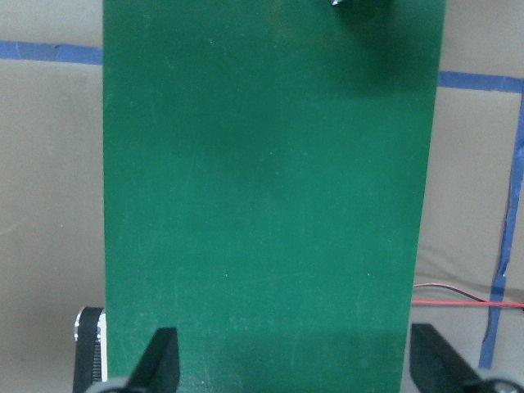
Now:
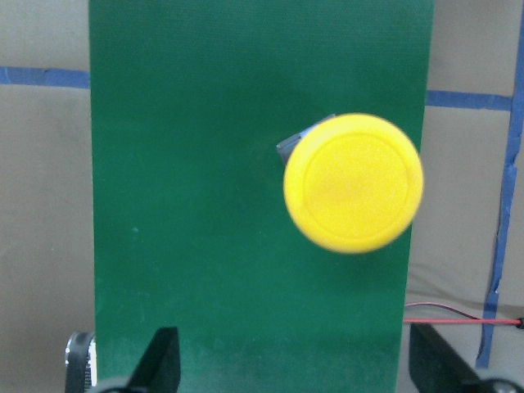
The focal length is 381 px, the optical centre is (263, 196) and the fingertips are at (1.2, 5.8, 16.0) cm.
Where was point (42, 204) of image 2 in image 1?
[51, 180]
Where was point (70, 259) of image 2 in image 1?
[79, 235]
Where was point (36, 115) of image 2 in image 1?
[46, 91]
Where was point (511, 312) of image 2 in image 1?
[518, 296]
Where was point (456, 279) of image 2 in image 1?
[463, 262]
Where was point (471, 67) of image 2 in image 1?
[483, 48]
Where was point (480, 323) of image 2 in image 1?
[486, 306]
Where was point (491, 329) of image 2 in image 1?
[498, 313]
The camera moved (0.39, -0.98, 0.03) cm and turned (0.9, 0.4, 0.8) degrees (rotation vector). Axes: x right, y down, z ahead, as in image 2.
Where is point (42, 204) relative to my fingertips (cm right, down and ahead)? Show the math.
Match in image 1: (51, 180)
Lens distortion: small
Without the rotation = (51, 180) rotated by (-0.9, -0.4, -0.8) degrees = (47, 189)
Parallax in y = 189 − 204 = -15 px
Pixels from centre = 189 − 196 = -7 px
Depth = (focal length × move down − pixels from centre × move ahead) / parallax = (381 × (-0.98) − (-7) × 0.03) / (-15) = (-373.38 − (-0.21)) / (-15) = -373.17 / (-15) = 24.9 cm
Right of the camera = (x − centre x) × depth / focal length = (42 − 263) × 24.9 / 381 = -14.4 cm
Down from the camera = (y − centre y) × depth / focal length = (204 − 196) × 24.9 / 381 = 0.5 cm
Offset = (right, down, depth) − fingertips = (-14.4, 0.5, 24.9) − (1.2, 5.8, 16.0) = (-15.6, -5.3, 8.9) cm
Between the fingers? no
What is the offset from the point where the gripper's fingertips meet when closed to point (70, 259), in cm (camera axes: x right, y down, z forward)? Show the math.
Match in image 1: (79, 235)
Lens distortion: small
Without the rotation = (79, 235) rotated by (-0.9, -0.4, -0.8) degrees = (76, 244)
Parallax in y = 244 − 259 = -15 px
Pixels from centre = 244 − 196 = 48 px
Depth = (focal length × move down − pixels from centre × move ahead) / parallax = (381 × (-0.98) − 48 × 0.03) / (-15) = (-373.38 − 1.44) / (-15) = -374.82 / (-15) = 25.0 cm
Right of the camera = (x − centre x) × depth / focal length = (70 − 263) × 25.0 / 381 = -12.7 cm
Down from the camera = (y − centre y) × depth / focal length = (259 − 196) × 25.0 / 381 = 4.1 cm
Offset = (right, down, depth) − fingertips = (-12.7, 4.1, 25.0) − (1.2, 5.8, 16.0) = (-13.9, -1.7, 9.0) cm
Between the fingers? no
